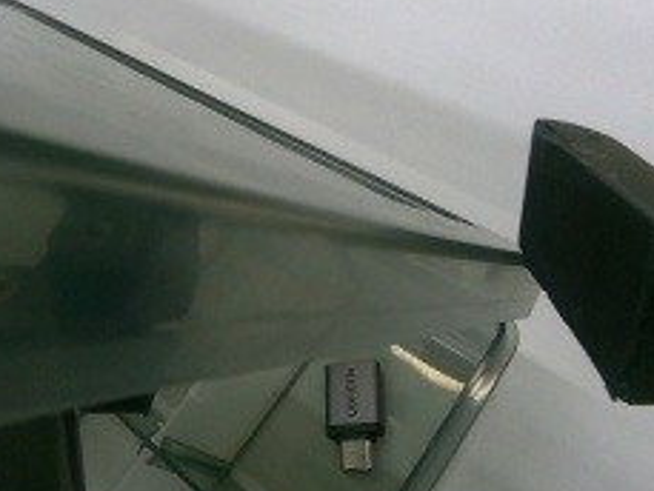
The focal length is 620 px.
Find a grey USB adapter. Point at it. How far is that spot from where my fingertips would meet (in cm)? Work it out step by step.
Where the fingertips would meet: at (365, 218), depth ~ 11.2 cm
Grey USB adapter: at (352, 378), depth ~ 16.1 cm
Forward = object depth - fingertip depth = 16.1 - 11.2 = 4.9 cm
Right of the fingertips ~ 0.1 cm
Down from the fingertips ~ 4.4 cm
Straight-line distance = sqrt(forward**2 + right**2 + down**2) = sqrt(4.9**2 + 0.1**2 + 4.4**2) = 6.6 cm
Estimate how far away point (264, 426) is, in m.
0.167
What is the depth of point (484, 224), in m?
0.183
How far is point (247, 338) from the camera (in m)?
0.067
